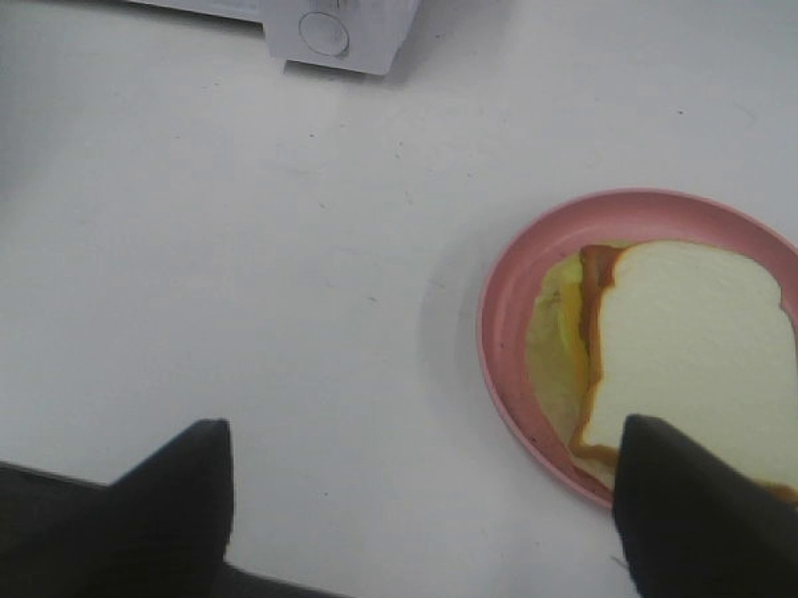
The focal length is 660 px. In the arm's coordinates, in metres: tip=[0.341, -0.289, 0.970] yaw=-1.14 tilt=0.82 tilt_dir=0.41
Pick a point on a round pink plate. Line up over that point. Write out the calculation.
Round pink plate: pixel (618, 215)
Spot straight below the gripper: (406, 564)
Offset right in the image ≈ 0.134 m
Offset up in the image ≈ 0.206 m
Image right, in the arm's axes = (cos(yaw), sin(yaw)) = (cos(-1.14), sin(-1.14)) = (0.418, -0.909)
Image up, in the arm's axes = (-sin(yaw), cos(yaw)) = (0.909, 0.418)
Move = offset right * image right + offset up * image up = 0.134 * (0.418, -0.909) + 0.206 * (0.909, 0.418) = (0.243, -0.036) m
Target = tip + move = (0.341, -0.289) + (0.243, -0.036) = (0.584, -0.325) m
Distance to move = sqrt(0.243^2 + (-0.036)^2) = 0.246 m
Lined up before the move (within 0.02 m)? 0.246 >= 0.02, so no
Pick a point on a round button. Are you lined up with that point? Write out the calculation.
Round button: pixel (323, 32)
Spot straight below the gripper: (406, 564)
Offset right in the image ≈ -0.060 m
Offset up in the image ≈ 0.346 m
Image right, in the arm's axes = (cos(yaw), sin(yaw)) = (cos(-1.14), sin(-1.14)) = (0.418, -0.909)
Image up, in the arm's axes = (-sin(yaw), cos(yaw)) = (0.909, 0.418)
Move = offset right * image right + offset up * image up = -0.060 * (0.418, -0.909) + 0.346 * (0.909, 0.418) = (0.289, 0.199) m
Target = tip + move = (0.341, -0.289) + (0.289, 0.199) = (0.630, -0.090) m
Distance to move = sqrt(0.289^2 + 0.199^2) = 0.351 m
Lined up (within 0.02 m)? 0.351 >= 0.02, so no
